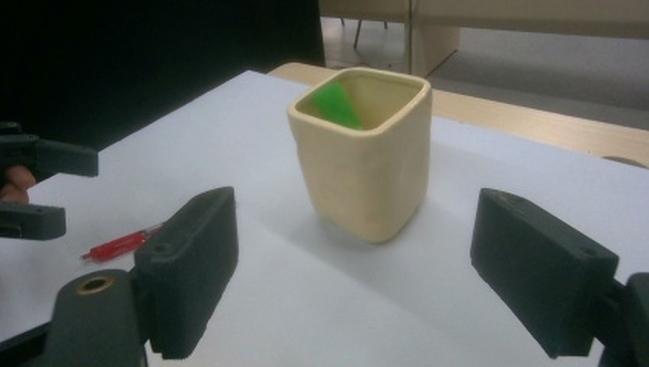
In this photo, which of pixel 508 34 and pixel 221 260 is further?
pixel 508 34

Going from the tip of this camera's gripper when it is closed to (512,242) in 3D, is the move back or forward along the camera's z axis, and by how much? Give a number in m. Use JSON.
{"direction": "back", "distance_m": 0.029}

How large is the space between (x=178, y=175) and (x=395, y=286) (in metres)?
0.28

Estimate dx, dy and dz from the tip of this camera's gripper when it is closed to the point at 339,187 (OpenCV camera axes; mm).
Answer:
(2, -4, 130)

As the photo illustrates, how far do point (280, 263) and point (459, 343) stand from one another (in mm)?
141

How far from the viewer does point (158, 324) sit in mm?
66

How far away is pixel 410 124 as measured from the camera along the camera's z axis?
0.21 metres

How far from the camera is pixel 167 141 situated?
454 millimetres

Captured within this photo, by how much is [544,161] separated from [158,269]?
35.0 centimetres

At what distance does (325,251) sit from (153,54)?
0.86m

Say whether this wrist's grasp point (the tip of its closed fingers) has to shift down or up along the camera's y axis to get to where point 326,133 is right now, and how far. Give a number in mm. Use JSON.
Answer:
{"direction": "up", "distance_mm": 39}

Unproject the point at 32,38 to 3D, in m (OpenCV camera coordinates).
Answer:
(-0.600, -0.299, 0.683)

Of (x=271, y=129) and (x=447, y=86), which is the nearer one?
(x=271, y=129)

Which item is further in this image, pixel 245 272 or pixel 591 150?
pixel 591 150

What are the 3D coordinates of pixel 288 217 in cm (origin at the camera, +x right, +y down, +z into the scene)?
(-3.3, 3.2, 31.1)

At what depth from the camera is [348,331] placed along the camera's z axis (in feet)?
0.73

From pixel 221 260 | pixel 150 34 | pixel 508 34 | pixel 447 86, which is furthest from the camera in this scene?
pixel 508 34

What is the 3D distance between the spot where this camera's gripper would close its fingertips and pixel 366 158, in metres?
0.10

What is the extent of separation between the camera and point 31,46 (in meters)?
0.69

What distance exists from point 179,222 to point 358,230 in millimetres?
199

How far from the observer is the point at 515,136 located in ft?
1.14

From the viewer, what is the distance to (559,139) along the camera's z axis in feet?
1.20

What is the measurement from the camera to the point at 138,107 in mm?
894

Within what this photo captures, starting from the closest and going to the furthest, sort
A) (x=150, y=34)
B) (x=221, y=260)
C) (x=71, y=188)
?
(x=221, y=260), (x=71, y=188), (x=150, y=34)

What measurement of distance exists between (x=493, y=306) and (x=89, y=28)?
3.094 feet

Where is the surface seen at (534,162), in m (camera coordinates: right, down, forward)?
(0.200, -0.020, 0.314)

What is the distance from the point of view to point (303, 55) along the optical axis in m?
1.38
